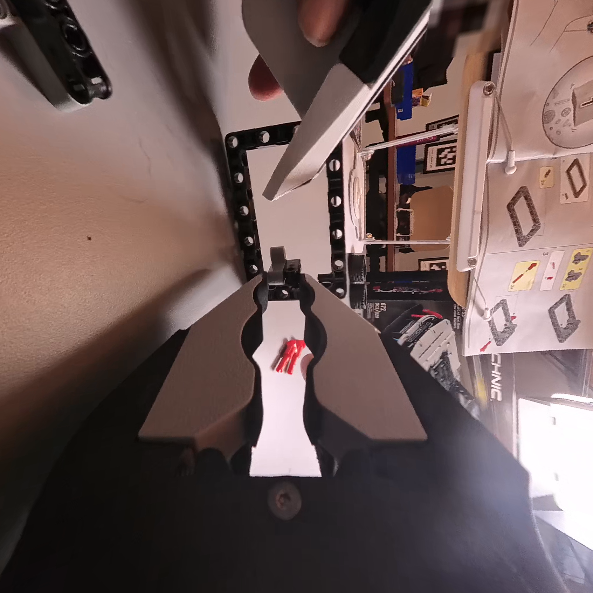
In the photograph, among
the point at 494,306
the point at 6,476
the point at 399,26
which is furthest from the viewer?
the point at 494,306

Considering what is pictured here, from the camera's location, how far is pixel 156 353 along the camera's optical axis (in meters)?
0.083

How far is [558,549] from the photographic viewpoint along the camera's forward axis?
47.0cm

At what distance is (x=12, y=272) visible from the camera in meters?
0.066

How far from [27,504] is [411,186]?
215.5 cm

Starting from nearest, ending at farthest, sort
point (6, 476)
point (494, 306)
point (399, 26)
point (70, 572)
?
point (70, 572) < point (6, 476) < point (399, 26) < point (494, 306)

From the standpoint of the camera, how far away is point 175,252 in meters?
0.114

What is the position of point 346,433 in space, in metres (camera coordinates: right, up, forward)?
(0.011, -0.032, 0.067)

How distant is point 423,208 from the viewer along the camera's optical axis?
1.685 m

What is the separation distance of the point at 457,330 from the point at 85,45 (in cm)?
60.0

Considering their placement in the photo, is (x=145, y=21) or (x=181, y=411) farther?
(x=145, y=21)

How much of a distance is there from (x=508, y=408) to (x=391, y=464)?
584 millimetres

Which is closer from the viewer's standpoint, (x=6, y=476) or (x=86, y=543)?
(x=86, y=543)

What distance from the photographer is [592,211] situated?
1.190 ft

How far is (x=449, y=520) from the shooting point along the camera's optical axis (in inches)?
1.87

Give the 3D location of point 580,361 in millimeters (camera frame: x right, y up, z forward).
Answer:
(2931, -678, 3046)

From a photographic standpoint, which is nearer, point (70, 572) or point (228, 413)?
point (70, 572)

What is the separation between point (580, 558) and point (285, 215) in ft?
2.281

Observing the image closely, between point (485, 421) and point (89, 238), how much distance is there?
0.630 meters

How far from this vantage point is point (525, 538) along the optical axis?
4.9 centimetres

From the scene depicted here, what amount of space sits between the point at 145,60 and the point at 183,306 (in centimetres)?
9.0

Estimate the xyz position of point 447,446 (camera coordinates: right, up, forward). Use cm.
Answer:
(3.3, -3.3, 6.3)

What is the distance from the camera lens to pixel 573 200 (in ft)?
1.177
